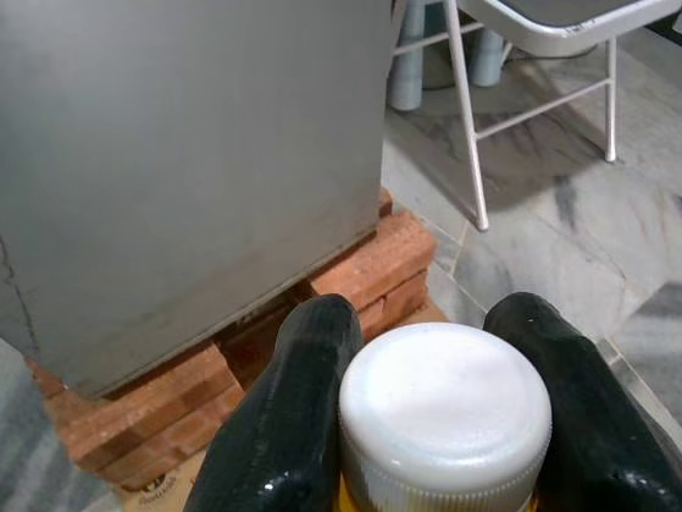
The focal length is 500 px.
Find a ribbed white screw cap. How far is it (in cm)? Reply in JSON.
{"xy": [445, 408], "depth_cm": 6.4}
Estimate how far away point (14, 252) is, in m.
0.390
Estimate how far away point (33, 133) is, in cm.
33.7
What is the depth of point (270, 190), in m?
0.533
